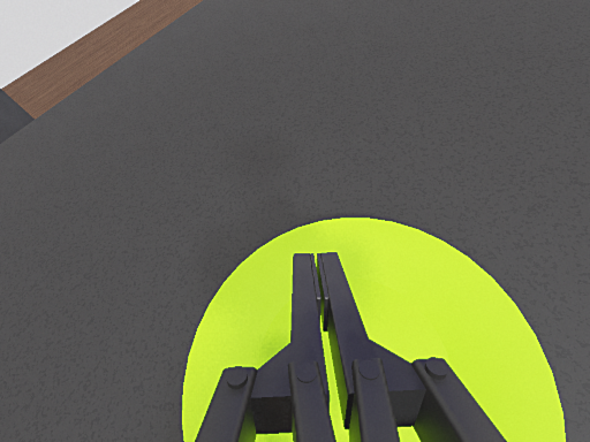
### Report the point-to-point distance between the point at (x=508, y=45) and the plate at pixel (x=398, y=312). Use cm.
36.7 cm.

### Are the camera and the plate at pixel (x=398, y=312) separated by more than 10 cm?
Yes.

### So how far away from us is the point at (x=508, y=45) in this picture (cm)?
36.6 cm.

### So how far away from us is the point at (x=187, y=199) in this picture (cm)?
34.0 cm.

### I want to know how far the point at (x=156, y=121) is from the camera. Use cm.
45.0 cm.

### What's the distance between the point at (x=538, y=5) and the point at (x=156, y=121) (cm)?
55.0 cm.

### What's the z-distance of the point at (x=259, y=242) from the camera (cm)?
28.5 cm.

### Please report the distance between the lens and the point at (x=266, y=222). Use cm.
29.6 cm.

